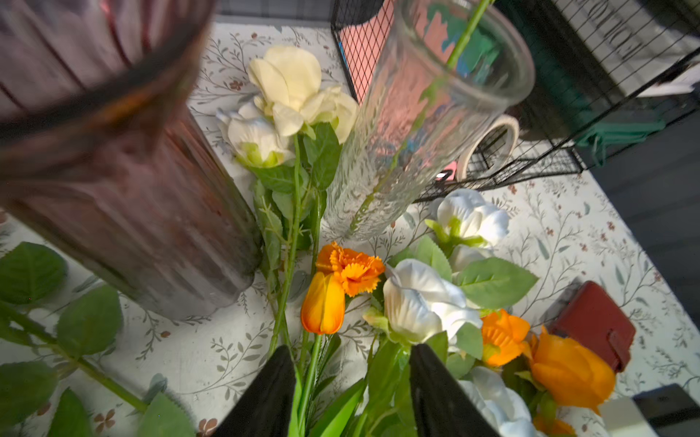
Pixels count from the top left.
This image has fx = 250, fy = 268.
Would a coin placed midway between the red wallet and the white rose located at <426, 308> be on the right of the white rose located at <426, 308> in the photo?
A) yes B) no
A) yes
Which border of the frame, right or left, lies nearest the red wallet?
A) left B) right
B) right
If you slide a sheet of paper up over the printed photo from its bottom edge, which of the tape roll or the white rose located at <426, 308> gets hidden first?
A) the white rose B) the tape roll
A) the white rose
In top-left-origin pixel coordinates, is the y of the tape roll minus the y of the red wallet negative or positive?
A) negative B) positive
A) negative
Should someone behind the camera, looking the same way, grab the tape roll with their right or left hand if they want to reach across their body?
A) left B) right
A) left
Which would a tape measure from the camera show a bigger reading for, the tape roll or the white rose located at <426, 308>?
A) the tape roll B) the white rose
A) the tape roll
